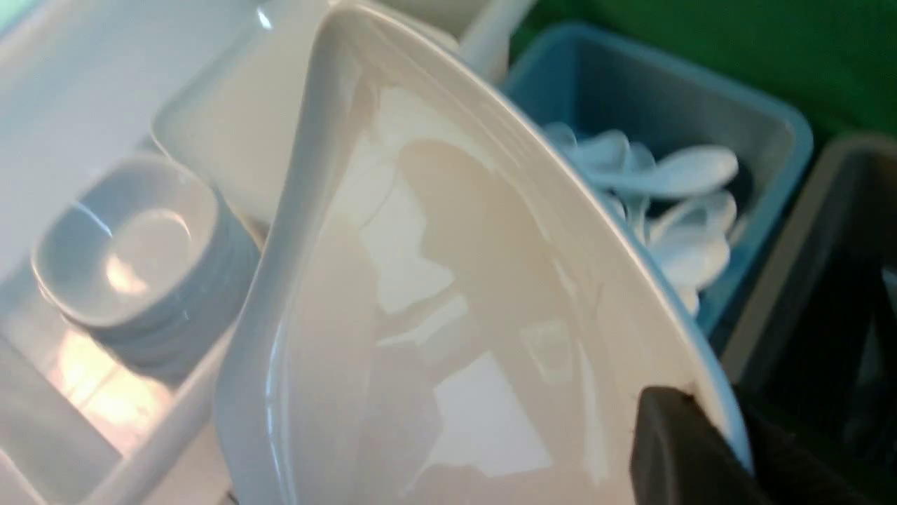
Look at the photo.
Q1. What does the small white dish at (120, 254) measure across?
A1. From the image, the width of the small white dish at (120, 254) is estimated at 4.9 in.

